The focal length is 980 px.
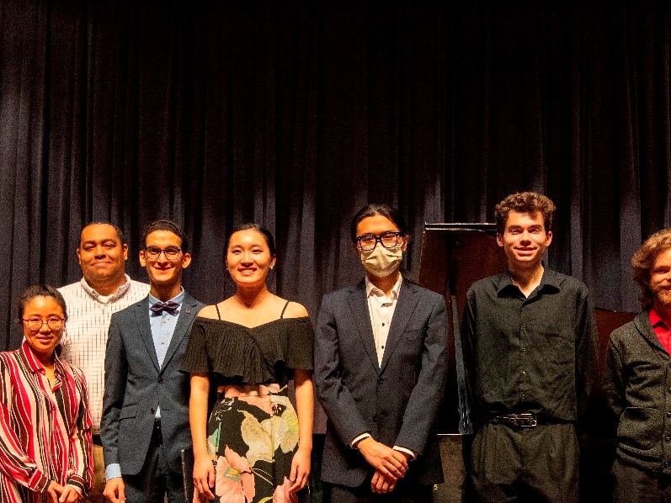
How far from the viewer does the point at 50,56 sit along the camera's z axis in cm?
653

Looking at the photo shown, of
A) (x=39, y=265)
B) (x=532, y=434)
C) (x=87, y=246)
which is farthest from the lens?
(x=39, y=265)

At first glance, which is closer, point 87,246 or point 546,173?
point 87,246

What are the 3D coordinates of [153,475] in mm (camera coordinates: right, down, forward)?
(-626, 776, 3370)

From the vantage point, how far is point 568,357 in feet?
10.2

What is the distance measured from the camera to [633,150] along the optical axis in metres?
6.36

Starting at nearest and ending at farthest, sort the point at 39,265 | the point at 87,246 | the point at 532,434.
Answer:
the point at 532,434 → the point at 87,246 → the point at 39,265

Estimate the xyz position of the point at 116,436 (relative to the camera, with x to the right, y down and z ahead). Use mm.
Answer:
(-764, 652, 3431)

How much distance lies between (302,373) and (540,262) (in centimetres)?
88

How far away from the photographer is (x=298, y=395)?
10.7 feet

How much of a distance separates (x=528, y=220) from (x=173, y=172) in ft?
11.9

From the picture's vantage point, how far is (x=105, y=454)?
3443 millimetres

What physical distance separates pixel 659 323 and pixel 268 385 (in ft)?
4.25

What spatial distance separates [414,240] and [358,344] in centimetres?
325

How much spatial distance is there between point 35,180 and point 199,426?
11.8ft

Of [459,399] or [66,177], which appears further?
[66,177]

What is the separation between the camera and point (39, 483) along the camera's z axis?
3165 mm

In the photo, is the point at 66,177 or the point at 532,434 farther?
the point at 66,177

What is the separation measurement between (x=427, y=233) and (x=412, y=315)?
2.53 ft

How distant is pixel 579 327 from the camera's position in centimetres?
315

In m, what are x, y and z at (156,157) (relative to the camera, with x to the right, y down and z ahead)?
(-1.14, -0.59, 6.41)

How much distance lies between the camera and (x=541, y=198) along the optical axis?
323 centimetres

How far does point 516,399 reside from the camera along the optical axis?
10.1 feet
